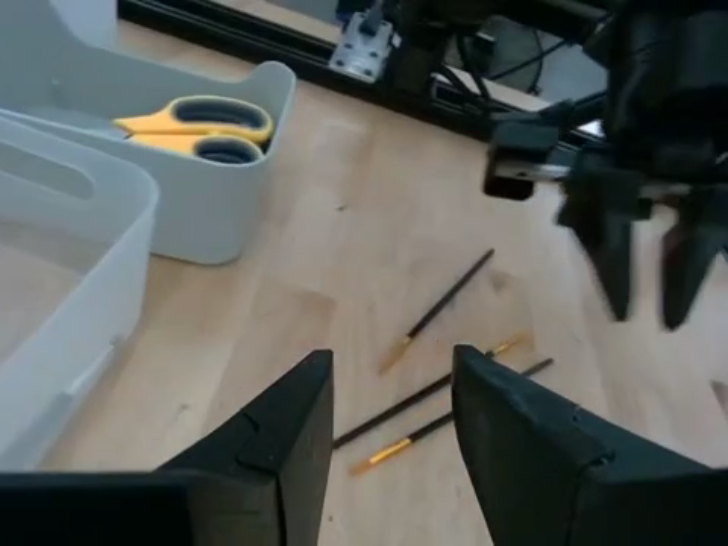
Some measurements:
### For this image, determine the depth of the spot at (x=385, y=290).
13.0 in

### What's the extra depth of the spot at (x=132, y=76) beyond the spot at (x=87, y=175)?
4.6 in

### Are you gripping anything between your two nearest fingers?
No, there is nothing held between them.

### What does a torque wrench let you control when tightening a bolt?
How much turning force is applied

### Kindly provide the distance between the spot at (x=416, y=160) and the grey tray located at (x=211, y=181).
10.0 in

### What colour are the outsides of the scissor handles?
They are yellow.

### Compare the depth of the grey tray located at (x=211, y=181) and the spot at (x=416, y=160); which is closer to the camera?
The grey tray located at (x=211, y=181)

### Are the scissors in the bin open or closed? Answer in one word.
Closed

